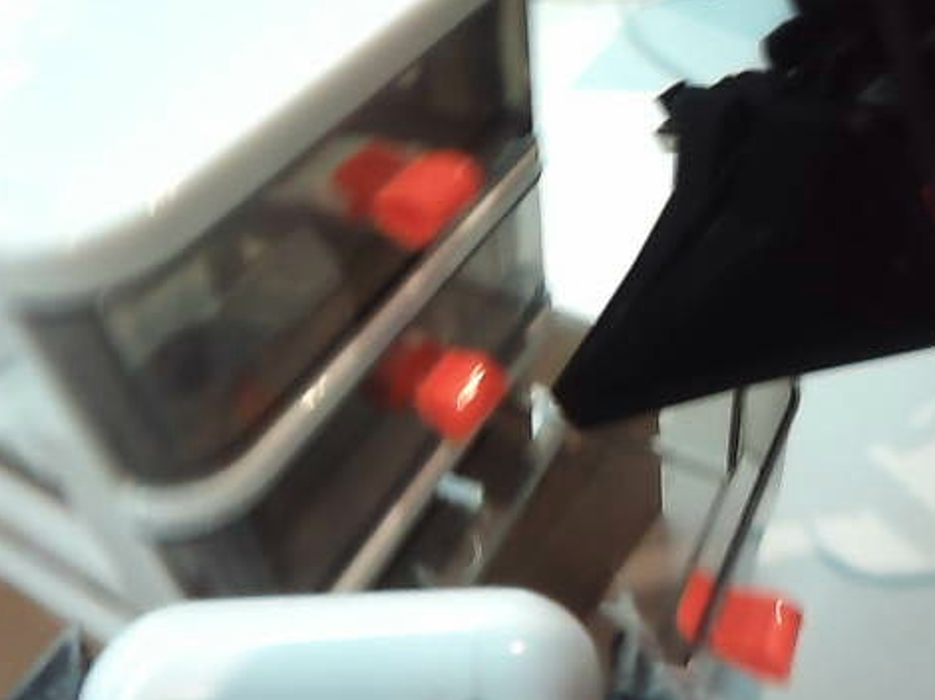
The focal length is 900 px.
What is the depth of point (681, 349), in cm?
19.7
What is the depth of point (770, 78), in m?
0.20
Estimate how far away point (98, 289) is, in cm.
12.4
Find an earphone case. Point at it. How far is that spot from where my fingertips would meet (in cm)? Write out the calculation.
Where the fingertips would meet: at (350, 676), depth ≈ 9.5 cm
Earphone case: at (345, 697), depth ≈ 8.6 cm
Forward = object depth − fingertip depth = 8.6 − 9.5 = -0.9 cm
Right of the fingertips ≈ 0.0 cm
Down from the fingertips ≈ -0.2 cm
Total distance = √(forward² + right² + down²) = √((-0.9)² + 0.0² + (-0.2)²) = 0.9 cm
